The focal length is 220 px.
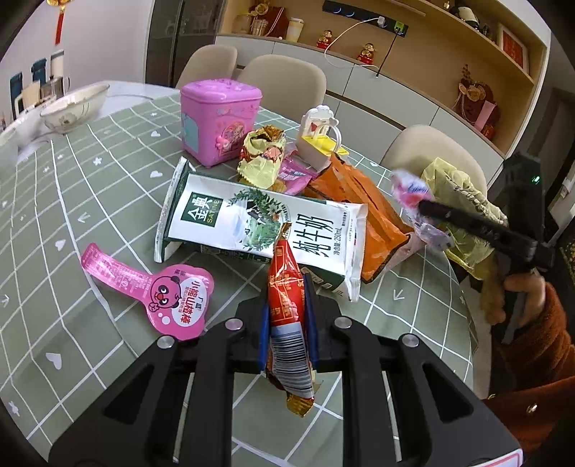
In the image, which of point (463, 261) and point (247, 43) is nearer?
point (463, 261)

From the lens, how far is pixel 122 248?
0.146 metres

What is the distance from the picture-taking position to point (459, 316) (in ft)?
0.581

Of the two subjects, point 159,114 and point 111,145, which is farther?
point 159,114

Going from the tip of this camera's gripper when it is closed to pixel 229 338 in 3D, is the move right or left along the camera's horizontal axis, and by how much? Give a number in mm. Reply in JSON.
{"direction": "left", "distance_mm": 19}

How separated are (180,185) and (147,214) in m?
0.057

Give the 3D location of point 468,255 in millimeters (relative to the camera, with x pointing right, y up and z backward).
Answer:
(314, -44, -280)

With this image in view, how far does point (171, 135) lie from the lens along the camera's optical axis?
277 millimetres

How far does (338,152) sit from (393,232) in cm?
17.1

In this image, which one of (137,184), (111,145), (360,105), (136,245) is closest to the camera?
(136,245)

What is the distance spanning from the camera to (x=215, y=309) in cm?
14.1

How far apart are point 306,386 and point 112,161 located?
0.312m

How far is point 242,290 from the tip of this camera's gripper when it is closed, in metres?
0.042

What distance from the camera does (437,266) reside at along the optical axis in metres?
0.225

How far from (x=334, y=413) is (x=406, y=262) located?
0.173 meters

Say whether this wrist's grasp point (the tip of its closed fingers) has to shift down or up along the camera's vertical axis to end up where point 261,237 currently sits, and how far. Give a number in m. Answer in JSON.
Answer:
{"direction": "up", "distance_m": 0.029}

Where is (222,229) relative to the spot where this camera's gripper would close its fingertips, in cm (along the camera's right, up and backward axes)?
(-4.3, 3.5, -1.6)

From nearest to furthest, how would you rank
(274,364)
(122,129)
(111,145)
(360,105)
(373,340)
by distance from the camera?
(373,340) < (274,364) < (111,145) < (122,129) < (360,105)

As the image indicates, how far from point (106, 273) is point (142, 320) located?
4.0 centimetres

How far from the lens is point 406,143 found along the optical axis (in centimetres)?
36.9

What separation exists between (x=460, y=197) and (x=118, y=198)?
0.463 metres

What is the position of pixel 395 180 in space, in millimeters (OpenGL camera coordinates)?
(131, 58, -236)

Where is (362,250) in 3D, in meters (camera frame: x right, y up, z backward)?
(0.059, -0.016, -0.164)

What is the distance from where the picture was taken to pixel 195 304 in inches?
4.85

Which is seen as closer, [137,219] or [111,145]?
[137,219]

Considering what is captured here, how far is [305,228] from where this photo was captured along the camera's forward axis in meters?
0.164

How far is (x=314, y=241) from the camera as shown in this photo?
0.530 ft
